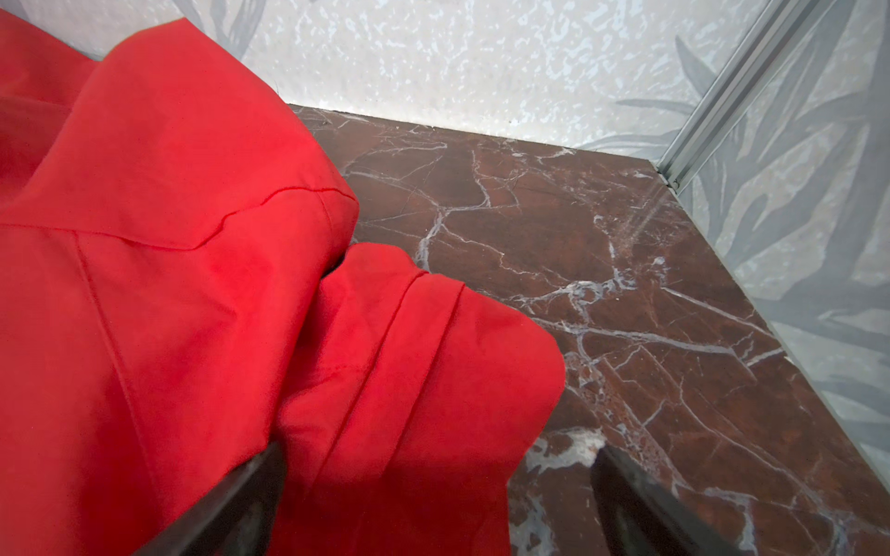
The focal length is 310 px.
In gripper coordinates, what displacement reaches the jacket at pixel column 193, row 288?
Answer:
Left by 10.1 cm; up by 2.5 cm; forward by 5.8 cm
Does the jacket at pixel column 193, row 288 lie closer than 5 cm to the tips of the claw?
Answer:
Nope
